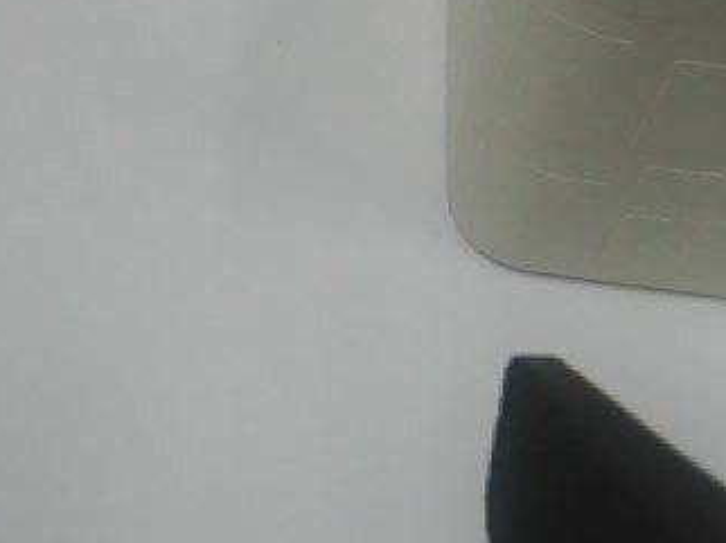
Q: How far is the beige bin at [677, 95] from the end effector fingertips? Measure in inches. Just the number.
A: 10.3
